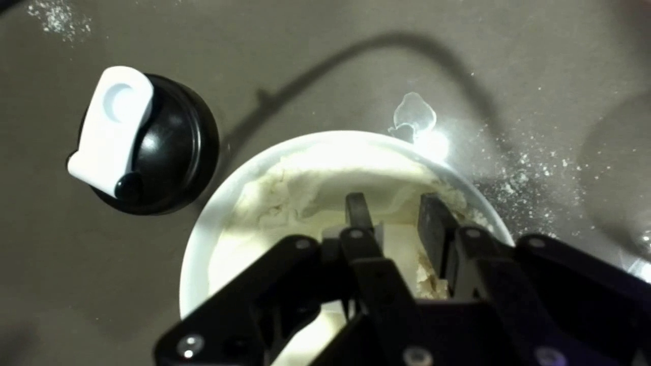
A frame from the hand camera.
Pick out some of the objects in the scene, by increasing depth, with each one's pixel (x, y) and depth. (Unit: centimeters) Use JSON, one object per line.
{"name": "white flour", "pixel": [304, 193], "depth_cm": 19.0}
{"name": "white bowl", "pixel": [194, 286], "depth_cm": 19.2}
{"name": "white flour", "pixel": [536, 187], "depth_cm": 22.0}
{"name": "black bottle with white lid", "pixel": [148, 144], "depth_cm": 22.8}
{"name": "white flour", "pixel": [57, 17], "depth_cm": 27.7}

